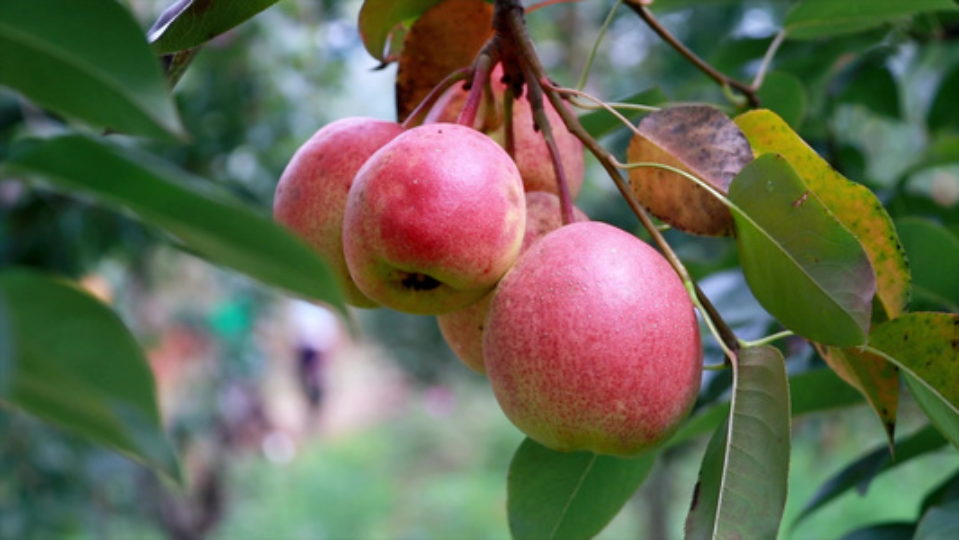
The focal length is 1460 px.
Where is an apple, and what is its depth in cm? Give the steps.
Pixel: (592, 342)
Edge pixels: (556, 231), (630, 454)
Span in the image = √((630 − 556)² + (454 − 231)²) = 235 px
Real span ≈ 7.1 cm
Distance = focal length × real span ÷ span in the image = 1460 × 7.1 ÷ 235 = 44.1 cm
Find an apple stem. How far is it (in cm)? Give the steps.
Pixel: (549, 141)
Edge pixels: (526, 62), (571, 222)
Span in the image = √((571 − 526)² + (222 − 62)²) = 166 px
Real span ≈ 5.5 cm
Distance = focal length × real span ÷ span in the image = 1460 × 5.5 ÷ 166 = 48.4 cm
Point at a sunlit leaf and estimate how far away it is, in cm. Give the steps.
Pixel: (837, 204)
Edge pixels: (758, 110), (905, 305)
Span in the image = √((905 − 758)² + (305 − 110)²) = 244 px
Real span ≈ 7.8 cm
Distance = focal length × real span ÷ span in the image = 1460 × 7.8 ÷ 244 = 46.7 cm
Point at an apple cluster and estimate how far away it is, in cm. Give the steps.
Pixel: (504, 270)
Edge pixels: (321, 130), (688, 411)
Span in the image = √((688 − 321)² + (411 − 130)²) = 462 px
Real span ≈ 14.2 cm
Distance = focal length × real span ÷ span in the image = 1460 × 14.2 ÷ 462 = 44.9 cm
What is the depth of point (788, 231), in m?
0.447
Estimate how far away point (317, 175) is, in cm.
49.3
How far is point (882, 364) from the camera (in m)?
0.479
